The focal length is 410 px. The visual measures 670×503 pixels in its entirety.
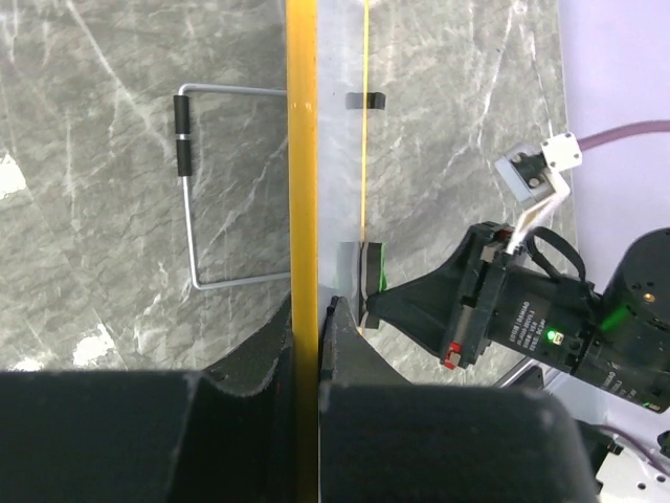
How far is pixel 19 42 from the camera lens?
24.1 cm

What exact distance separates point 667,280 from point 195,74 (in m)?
0.309

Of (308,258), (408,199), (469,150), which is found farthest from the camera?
(469,150)

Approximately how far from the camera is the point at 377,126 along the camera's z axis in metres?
0.387

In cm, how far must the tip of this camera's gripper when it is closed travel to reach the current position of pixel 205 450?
11.1

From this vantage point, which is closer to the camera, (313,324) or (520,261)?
(313,324)

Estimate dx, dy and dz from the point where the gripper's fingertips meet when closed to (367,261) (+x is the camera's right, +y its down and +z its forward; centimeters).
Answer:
(3.6, -1.1, 20.4)

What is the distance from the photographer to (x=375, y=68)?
376 millimetres

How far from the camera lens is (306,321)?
0.324 ft

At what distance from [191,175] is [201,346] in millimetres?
136

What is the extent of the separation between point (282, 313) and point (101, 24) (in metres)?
0.256

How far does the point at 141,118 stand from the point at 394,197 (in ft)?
0.774

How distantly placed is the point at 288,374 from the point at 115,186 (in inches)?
10.13

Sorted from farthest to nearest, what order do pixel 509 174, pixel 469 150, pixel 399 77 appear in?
pixel 469 150
pixel 399 77
pixel 509 174

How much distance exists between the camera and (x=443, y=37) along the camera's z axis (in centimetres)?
41.2

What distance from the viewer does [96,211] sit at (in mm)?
276

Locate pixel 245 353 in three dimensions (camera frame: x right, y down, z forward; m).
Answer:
(-0.019, 0.022, 0.090)

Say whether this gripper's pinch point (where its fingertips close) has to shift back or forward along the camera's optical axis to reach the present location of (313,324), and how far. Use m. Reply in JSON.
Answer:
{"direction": "back", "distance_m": 0.051}

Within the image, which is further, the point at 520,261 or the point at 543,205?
the point at 520,261

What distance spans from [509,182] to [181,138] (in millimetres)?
229

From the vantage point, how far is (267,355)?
0.088m

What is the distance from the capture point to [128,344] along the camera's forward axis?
0.301 m

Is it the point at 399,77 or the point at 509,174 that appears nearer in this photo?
the point at 509,174

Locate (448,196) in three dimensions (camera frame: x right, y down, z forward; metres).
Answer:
(0.127, -0.064, 0.452)

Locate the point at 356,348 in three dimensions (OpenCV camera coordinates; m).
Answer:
(0.005, 0.021, 0.093)

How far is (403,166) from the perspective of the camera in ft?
1.350

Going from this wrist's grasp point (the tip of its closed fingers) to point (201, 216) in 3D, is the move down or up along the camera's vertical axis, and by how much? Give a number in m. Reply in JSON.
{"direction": "up", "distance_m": 0.047}
